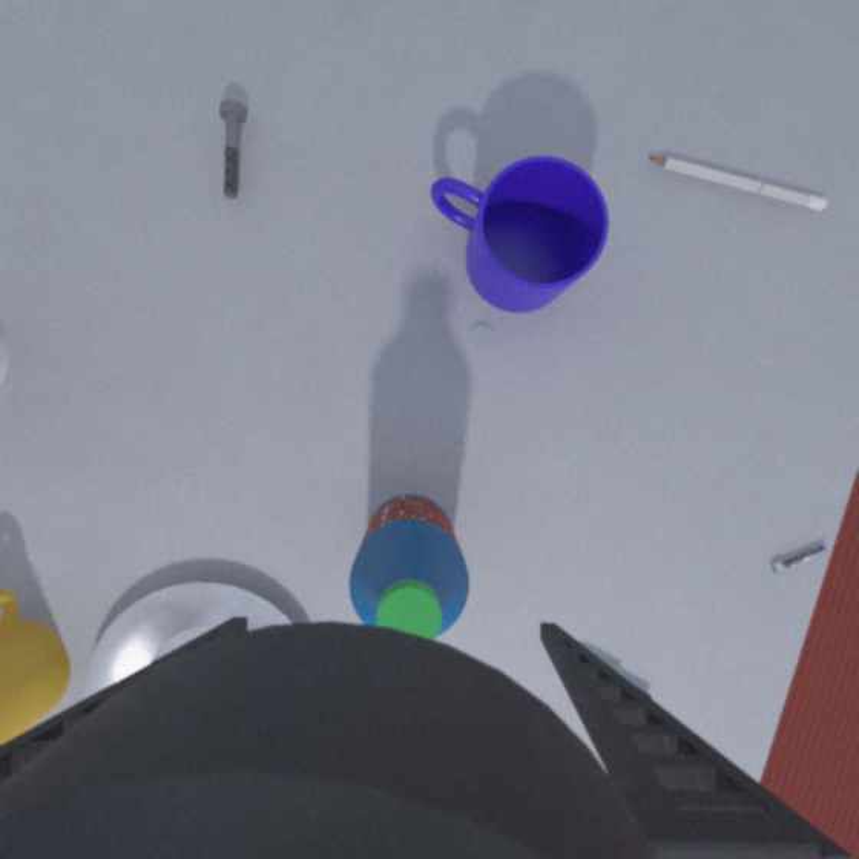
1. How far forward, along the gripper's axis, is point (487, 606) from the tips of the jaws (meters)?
Around 0.279 m.
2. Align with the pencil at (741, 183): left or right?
Right.
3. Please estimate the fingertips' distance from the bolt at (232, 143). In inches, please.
Around 15.3 in.
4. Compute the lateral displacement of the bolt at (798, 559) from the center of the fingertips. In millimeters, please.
Right by 299 mm.
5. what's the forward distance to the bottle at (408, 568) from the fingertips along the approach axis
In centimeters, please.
Around 12.4 cm.
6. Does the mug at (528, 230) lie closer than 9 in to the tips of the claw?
Nope.
